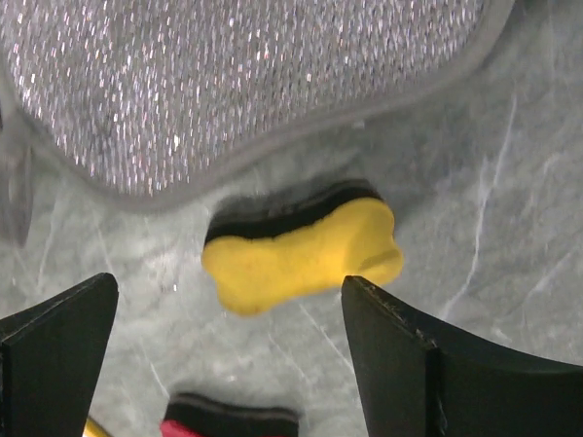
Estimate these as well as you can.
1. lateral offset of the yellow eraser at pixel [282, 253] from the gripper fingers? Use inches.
Something like 0.8 in right.
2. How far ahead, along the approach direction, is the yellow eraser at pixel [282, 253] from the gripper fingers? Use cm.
About 1.3 cm.
